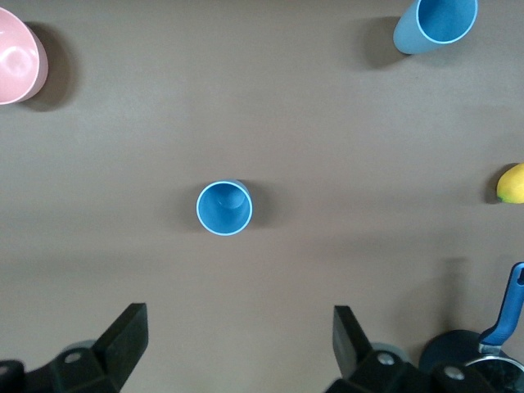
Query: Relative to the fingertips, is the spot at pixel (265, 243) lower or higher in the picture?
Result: higher
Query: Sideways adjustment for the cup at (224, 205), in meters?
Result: left by 0.054 m
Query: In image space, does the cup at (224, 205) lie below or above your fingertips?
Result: above
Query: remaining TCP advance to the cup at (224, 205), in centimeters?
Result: approximately 38.9 cm
